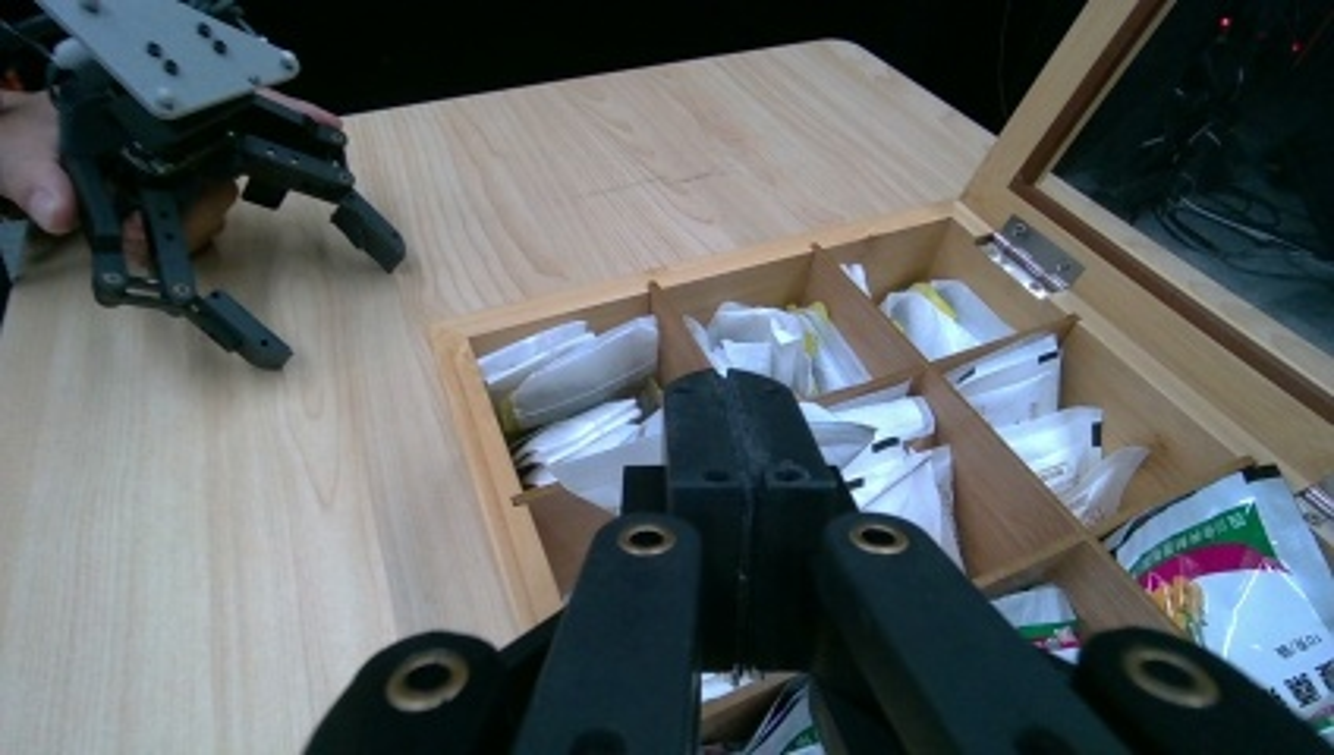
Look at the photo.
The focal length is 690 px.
Relative to the hinge at <1027, 253>, how far left/right, up/down and forward/back is the packet at <1219, 555>, using the camera's directions? Roughly is fine.
Right: 1 inch, down: 4 inches, back: 3 inches.
I need to know whether the hinge is too wide for fingers that open to 1.9 inches. Is it?
No.
